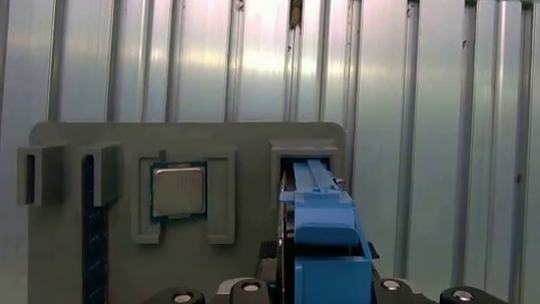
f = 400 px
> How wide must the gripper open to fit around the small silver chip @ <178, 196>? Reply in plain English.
Somewhere near 3.2 centimetres.
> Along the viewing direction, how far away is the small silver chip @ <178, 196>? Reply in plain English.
Roughly 25.0 centimetres.
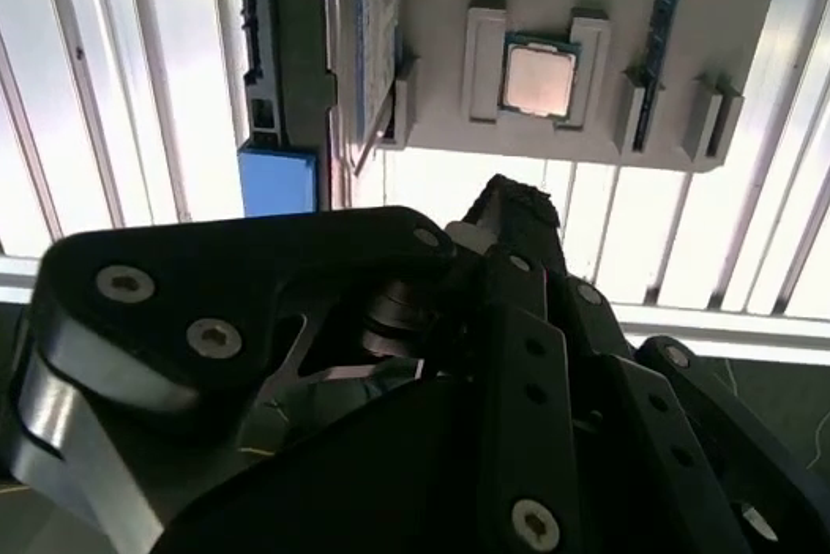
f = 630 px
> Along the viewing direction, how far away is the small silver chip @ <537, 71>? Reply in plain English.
Roughly 29.4 centimetres.
